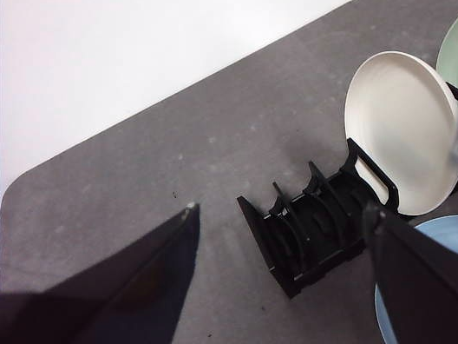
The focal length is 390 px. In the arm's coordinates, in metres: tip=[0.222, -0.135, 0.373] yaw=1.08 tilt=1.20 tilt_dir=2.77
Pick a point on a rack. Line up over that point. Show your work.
Rack: at (310, 231)
Where the gripper would land: below the image
Error right in the image ≈ -0.059 m
Error up in the image ≈ 0.223 m
Image right, in the arm's axes = (cos(yaw), sin(yaw)) = (cos(1.08), sin(1.08)) = (0.471, 0.882)
Image up, in the arm's axes = (-sin(yaw), cos(yaw)) = (-0.882, 0.471)
Move = error right * image right + error up * image up = -0.059 * (0.471, 0.882) + 0.223 * (-0.882, 0.471) = (-0.224, 0.053) m
Target = tip + move = (0.222, -0.135) + (-0.224, 0.053) = (-0.002, -0.082) m
Distance to move = sqrt((-0.224)^2 + 0.053^2) = 0.230 m
Lined up already (within 0.02 m)? 0.230 >= 0.02, so no
